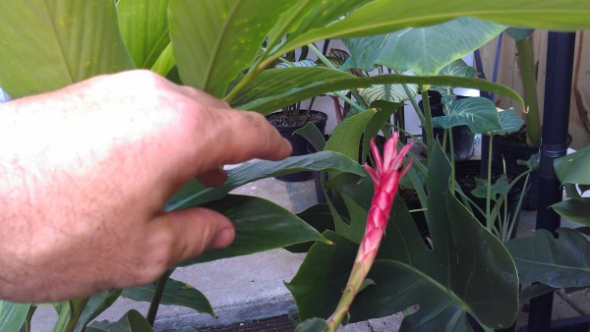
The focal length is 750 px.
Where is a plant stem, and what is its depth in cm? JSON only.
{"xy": [529, 89], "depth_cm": 195.4}
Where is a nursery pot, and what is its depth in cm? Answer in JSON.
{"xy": [512, 158], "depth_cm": 226.1}
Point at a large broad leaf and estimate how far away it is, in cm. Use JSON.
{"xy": [334, 81], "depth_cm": 89.5}
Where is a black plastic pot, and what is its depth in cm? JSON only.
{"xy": [498, 171], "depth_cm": 214.9}
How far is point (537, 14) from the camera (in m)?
0.77
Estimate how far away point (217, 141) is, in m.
0.78
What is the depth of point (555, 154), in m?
1.28
